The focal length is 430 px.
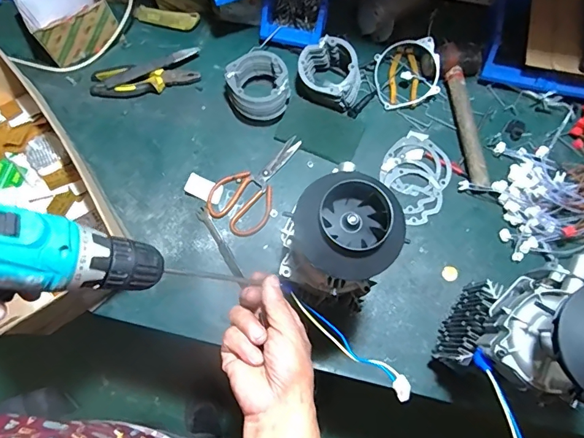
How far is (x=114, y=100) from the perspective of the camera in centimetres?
80.9

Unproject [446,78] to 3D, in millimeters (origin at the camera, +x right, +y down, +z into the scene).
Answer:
(280, -254, 781)

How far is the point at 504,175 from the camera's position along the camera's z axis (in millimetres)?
742

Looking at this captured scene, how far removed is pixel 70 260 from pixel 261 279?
197mm

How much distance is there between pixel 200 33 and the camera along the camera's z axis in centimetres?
85.5

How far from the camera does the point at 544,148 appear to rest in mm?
747

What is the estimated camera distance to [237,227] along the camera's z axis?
0.74 metres

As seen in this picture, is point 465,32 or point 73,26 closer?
point 73,26

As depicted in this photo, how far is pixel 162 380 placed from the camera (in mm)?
1340

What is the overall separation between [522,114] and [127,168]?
718 mm

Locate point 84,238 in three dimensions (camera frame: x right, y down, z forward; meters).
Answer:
(-0.144, 0.014, 0.299)

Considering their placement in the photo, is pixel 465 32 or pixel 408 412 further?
pixel 408 412

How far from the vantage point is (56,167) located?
0.74 meters

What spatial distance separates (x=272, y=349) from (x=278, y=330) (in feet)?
0.06

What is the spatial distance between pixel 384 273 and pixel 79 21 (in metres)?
0.69

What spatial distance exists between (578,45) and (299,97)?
0.48 meters

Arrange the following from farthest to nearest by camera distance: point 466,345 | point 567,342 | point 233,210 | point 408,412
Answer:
point 408,412 → point 233,210 → point 466,345 → point 567,342

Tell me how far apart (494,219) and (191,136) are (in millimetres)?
550

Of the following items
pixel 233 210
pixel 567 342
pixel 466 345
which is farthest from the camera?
pixel 233 210

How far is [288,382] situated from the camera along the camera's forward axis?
394 millimetres

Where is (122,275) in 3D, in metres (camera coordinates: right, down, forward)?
(-0.126, 0.042, 0.322)

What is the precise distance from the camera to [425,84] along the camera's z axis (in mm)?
798

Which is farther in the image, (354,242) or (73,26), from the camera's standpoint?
(73,26)
